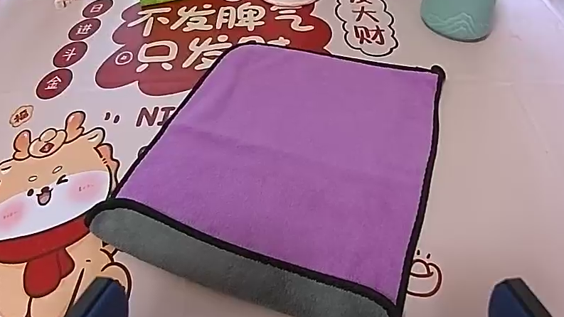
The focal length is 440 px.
- estimated width of the towel at pixel [280, 190] (centimetres): 30
- the teal jar at pixel [458, 6] camera distance (centimetres): 57
